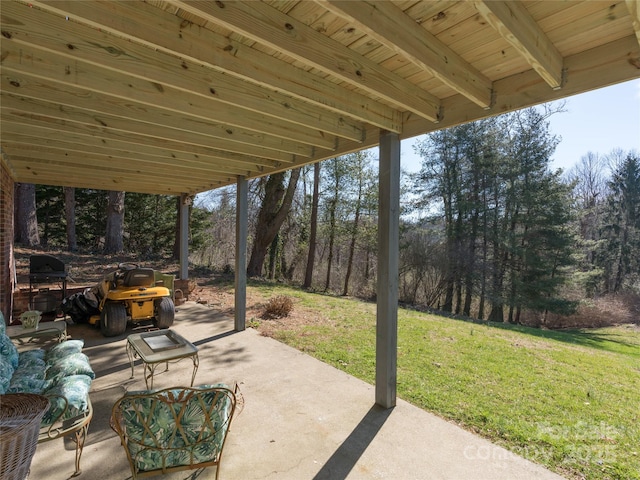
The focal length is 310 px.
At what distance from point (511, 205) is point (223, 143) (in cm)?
1344

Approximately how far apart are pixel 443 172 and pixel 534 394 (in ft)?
41.3

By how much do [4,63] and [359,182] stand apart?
1279 cm

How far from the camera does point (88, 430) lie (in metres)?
2.51

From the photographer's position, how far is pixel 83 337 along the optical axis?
477cm

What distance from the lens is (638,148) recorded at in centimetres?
1767

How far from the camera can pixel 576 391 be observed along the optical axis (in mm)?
3773

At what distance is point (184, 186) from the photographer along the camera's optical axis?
6512 mm

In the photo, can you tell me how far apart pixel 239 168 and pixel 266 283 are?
6.60 m

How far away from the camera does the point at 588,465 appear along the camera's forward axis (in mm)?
2293

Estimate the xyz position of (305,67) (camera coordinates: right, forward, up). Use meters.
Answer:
(-0.10, 2.14, 1.18)

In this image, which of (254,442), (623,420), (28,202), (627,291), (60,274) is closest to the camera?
(254,442)

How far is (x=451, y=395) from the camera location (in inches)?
131

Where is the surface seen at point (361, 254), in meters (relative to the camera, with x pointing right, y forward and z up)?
(2.10, 15.84, -0.73)

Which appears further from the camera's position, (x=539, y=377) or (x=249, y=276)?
(x=249, y=276)

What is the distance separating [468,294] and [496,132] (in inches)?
280

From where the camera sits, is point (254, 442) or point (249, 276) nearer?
point (254, 442)

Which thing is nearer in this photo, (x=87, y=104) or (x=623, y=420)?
(x=87, y=104)

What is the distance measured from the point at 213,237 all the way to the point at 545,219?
14671mm

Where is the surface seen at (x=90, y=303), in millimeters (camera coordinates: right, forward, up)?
(-3760, 5133, -1040)

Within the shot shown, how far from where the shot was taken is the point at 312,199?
13812 millimetres

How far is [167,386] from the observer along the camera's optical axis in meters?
3.23

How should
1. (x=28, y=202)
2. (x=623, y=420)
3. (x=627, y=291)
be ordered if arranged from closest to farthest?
(x=623, y=420) < (x=28, y=202) < (x=627, y=291)
